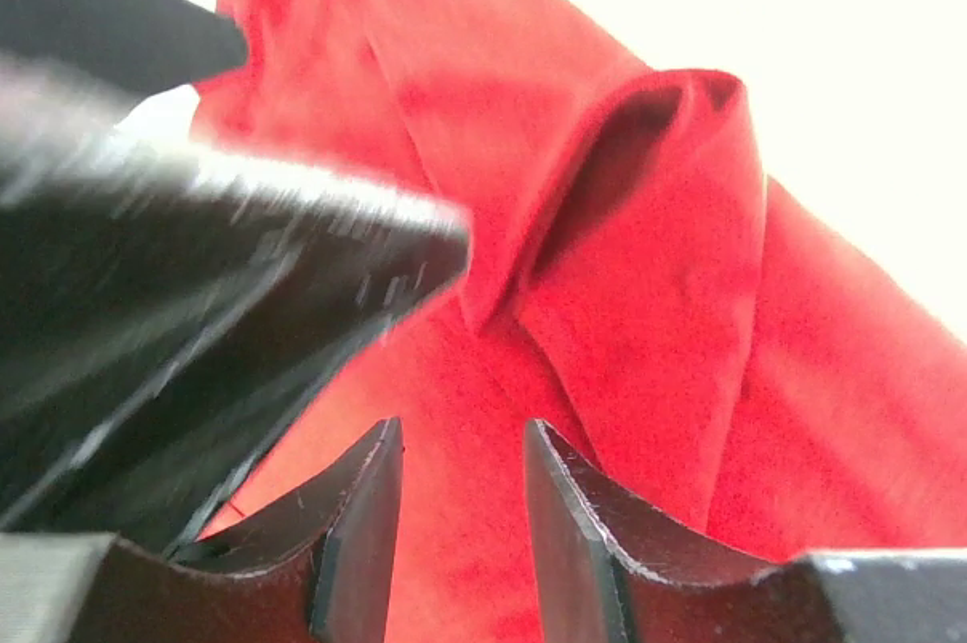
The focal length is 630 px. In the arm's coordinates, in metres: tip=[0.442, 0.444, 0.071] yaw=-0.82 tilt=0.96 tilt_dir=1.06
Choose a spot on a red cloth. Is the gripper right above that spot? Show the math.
Red cloth: pixel (652, 303)
Spot straight below the gripper: (461, 432)
Offset right in the image: about 0.039 m
Offset up in the image: about 0.032 m
Image right, in the arm's axes = (cos(yaw), sin(yaw)) = (cos(-0.82), sin(-0.82)) = (0.682, -0.731)
Image up, in the arm's axes = (-sin(yaw), cos(yaw)) = (0.731, 0.682)
Move = offset right * image right + offset up * image up = 0.039 * (0.682, -0.731) + 0.032 * (0.731, 0.682) = (0.050, -0.007) m
Goal = tip + move = (0.442, 0.444) + (0.050, -0.007) = (0.492, 0.437) m
Length of the move = sqrt(0.050^2 + (-0.007)^2) = 0.050 m
Lined up (within 0.02 m)? 0.050 >= 0.02, so no
